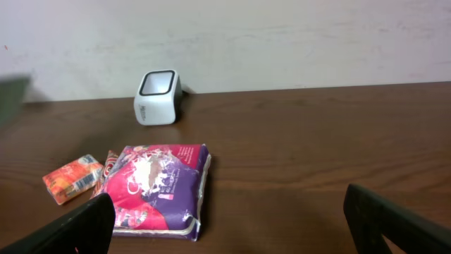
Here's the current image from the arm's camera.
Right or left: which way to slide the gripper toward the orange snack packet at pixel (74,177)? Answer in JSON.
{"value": "left"}
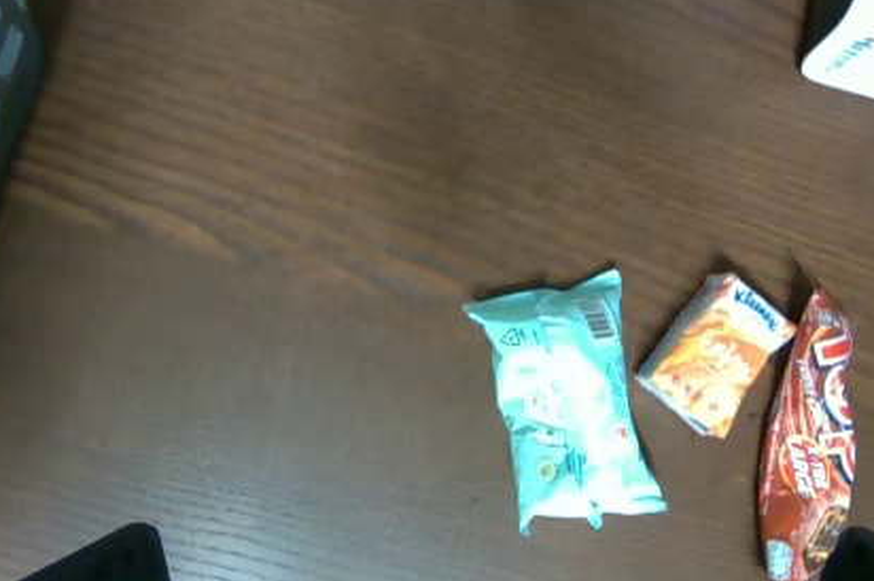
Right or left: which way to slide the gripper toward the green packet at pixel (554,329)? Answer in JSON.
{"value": "right"}
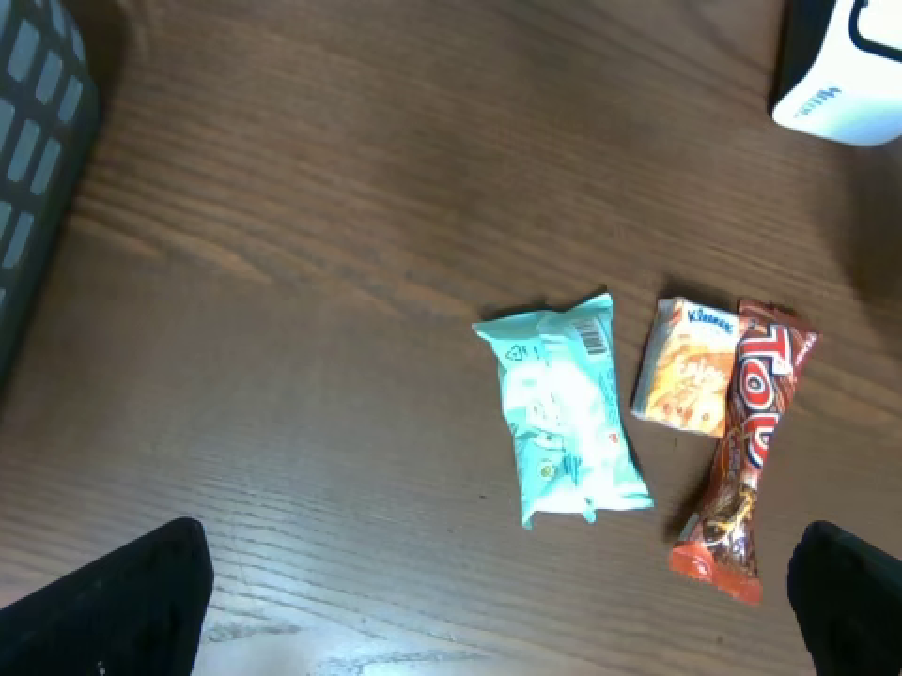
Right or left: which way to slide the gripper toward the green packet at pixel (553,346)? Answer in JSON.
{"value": "right"}
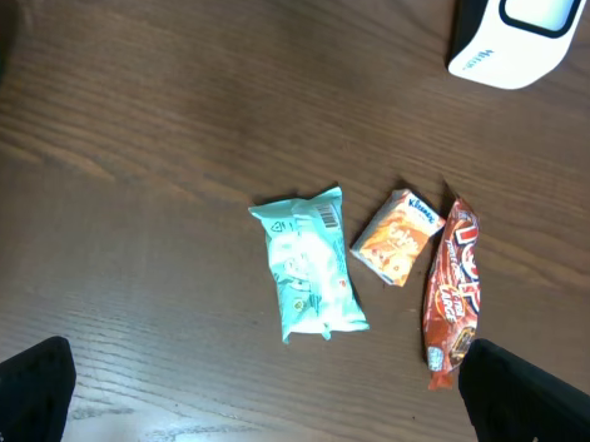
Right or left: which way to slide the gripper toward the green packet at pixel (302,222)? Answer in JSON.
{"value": "right"}
